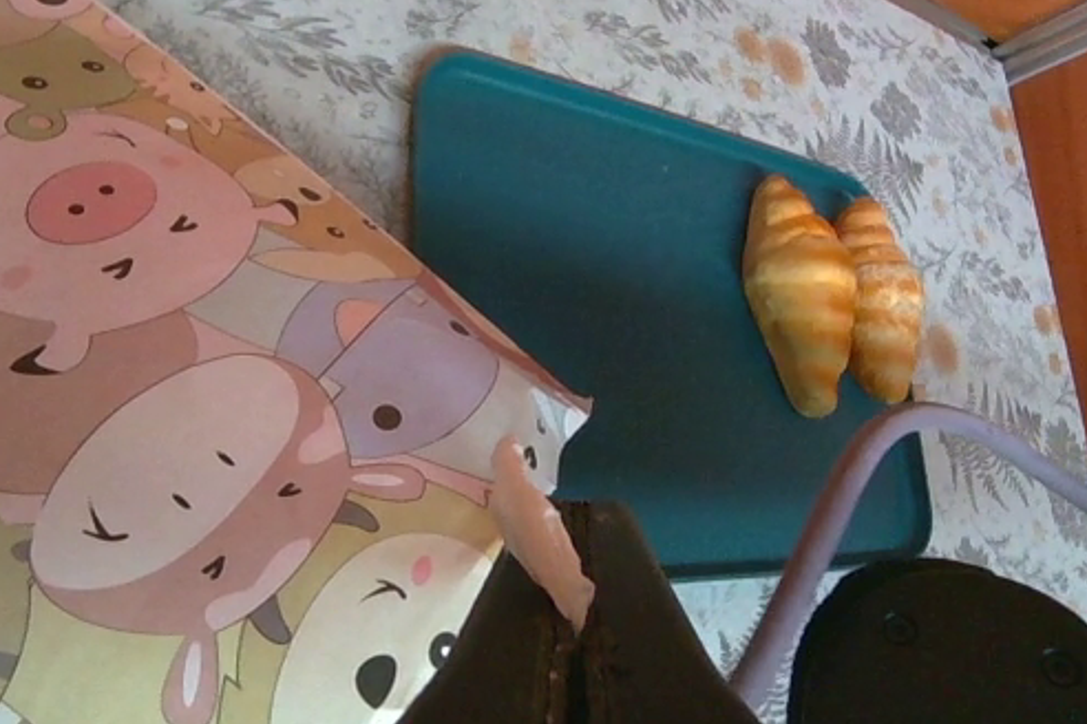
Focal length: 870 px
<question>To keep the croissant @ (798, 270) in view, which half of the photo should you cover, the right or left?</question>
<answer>left</answer>
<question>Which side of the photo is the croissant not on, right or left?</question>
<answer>left</answer>
